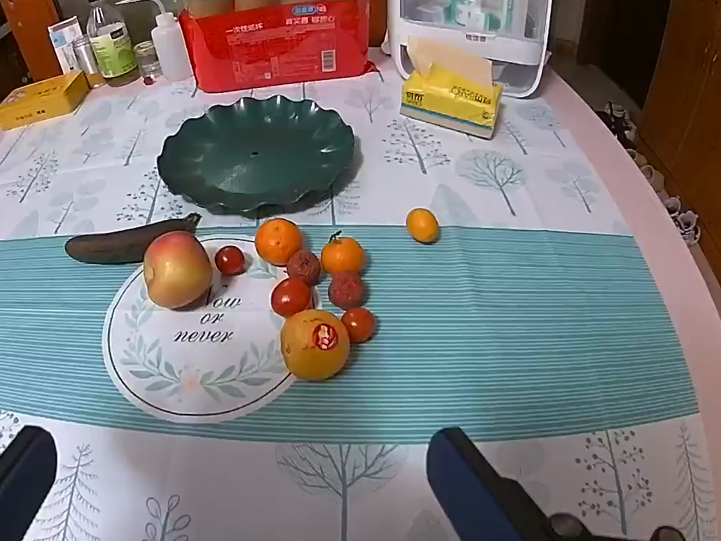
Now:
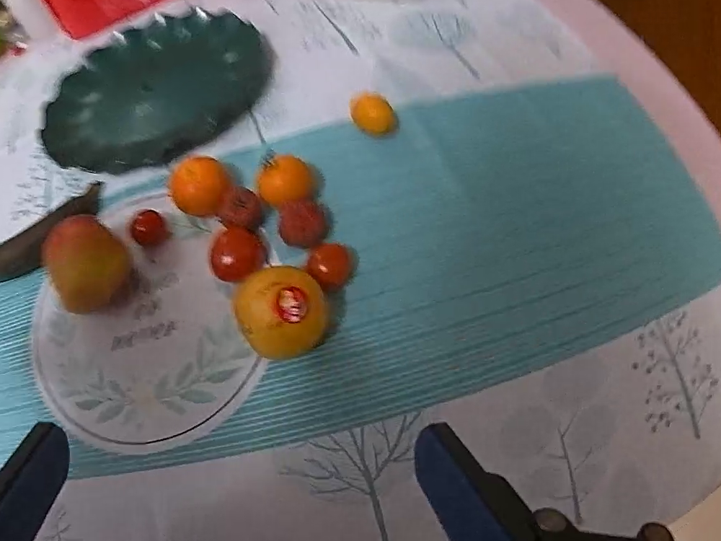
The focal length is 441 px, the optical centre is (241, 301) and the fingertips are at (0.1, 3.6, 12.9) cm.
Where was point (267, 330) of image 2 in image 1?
[302, 351]
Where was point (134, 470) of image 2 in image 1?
[163, 432]
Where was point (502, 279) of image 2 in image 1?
[485, 369]
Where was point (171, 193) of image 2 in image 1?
[255, 241]
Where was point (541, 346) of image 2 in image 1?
[502, 424]
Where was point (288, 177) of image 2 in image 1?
[345, 253]
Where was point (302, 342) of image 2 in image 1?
[325, 367]
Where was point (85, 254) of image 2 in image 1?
[180, 264]
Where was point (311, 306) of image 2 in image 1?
[338, 342]
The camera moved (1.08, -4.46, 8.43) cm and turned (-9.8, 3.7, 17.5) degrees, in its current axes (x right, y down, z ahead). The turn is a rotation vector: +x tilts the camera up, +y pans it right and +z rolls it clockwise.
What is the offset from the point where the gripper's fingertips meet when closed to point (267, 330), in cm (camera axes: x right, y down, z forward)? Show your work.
Match in image 1: (302, 351)
Lens distortion: small
Without the rotation = (302, 351) rotated by (9.8, -3.7, -17.5) degrees = (274, 260)
Shift in y = 260 - 330 = -70 px
Pixels from centre = 260 - 301 = -41 px
Depth = (focal length × move down - pixels from centre × move ahead) / shift = (441 × (-4.46) - (-41) × 8.43) / (-70) = (-1966.86 - (-345.63)) / (-70) = -1621.23 / (-70) = 23.2 cm
Right of the camera = (x - centre x) × depth / focal length = (267 - 241) × 23.2 / 441 = 1.4 cm
Down from the camera = (y - centre y) × depth / focal length = (330 - 301) × 23.2 / 441 = 1.5 cm
Offset = (right, down, depth) - fingertips = (1.4, 1.5, 23.2) - (0.1, 3.6, 12.9) = (1.3, -2.1, 10.3) cm
Between the fingers? no
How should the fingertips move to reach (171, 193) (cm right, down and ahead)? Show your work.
Match in image 1: (255, 241)
Lens distortion: too large to triangulate
Estimated depth ≈ 31.1 cm
Right of the camera ≈ -5.1 cm
Down from the camera ≈ -7.8 cm
Offset = (right, down, depth) - fingertips = (-5.1, -7.8, 31.1) - (0.1, 3.6, 12.9) = (-5.2, -11.4, 18.2) cm
Between the fingers? no
